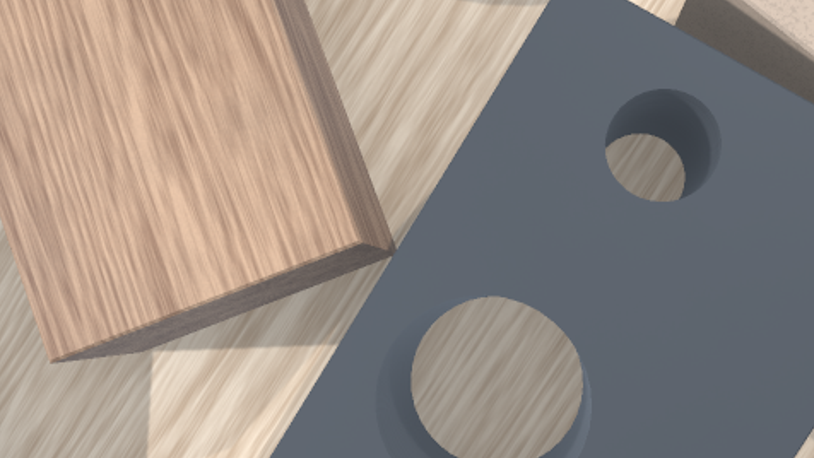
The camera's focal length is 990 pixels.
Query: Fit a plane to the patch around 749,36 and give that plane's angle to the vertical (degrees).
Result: 0 degrees
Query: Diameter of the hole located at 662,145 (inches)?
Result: 1.0 inches
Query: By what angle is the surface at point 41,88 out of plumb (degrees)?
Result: 90 degrees
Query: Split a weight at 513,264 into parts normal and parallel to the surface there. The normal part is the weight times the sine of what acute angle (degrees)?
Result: 90 degrees
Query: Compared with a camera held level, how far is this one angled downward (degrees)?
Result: 81 degrees
